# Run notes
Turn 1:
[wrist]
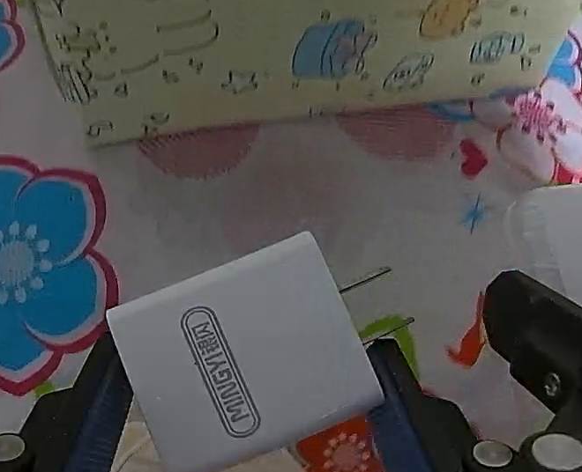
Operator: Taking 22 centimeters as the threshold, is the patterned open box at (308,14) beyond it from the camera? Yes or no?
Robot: no
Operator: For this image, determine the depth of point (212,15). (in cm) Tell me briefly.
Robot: Looking through the camera, point (212,15) is about 15.3 centimeters away.
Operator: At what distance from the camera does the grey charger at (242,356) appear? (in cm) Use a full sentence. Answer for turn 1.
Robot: The camera depth at the grey charger at (242,356) is 10.1 centimeters.
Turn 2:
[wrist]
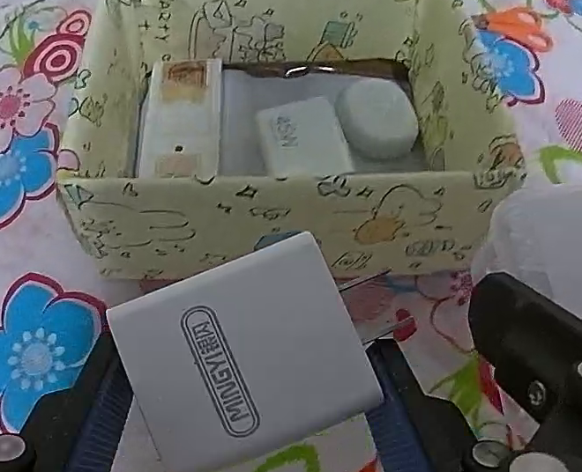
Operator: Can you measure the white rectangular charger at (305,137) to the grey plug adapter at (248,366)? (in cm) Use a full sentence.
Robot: In the real scene, the white rectangular charger at (305,137) and the grey plug adapter at (248,366) are separated by 20.9 centimeters, point to point.
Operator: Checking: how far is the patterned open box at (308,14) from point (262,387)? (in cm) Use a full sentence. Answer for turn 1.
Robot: From the patterned open box at (308,14) to point (262,387) it is 11.6 centimeters.
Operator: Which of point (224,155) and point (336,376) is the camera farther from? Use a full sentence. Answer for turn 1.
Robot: Comparing point (224,155) with point (336,376), the object at greater depth is point (224,155).
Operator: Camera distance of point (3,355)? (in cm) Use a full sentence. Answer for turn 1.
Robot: The distance from the camera to point (3,355) comes out to 17.7 centimeters.
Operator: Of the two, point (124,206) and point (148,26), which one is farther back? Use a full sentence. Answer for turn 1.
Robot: Given point (124,206) and point (148,26), the farther one from the lens is point (124,206).
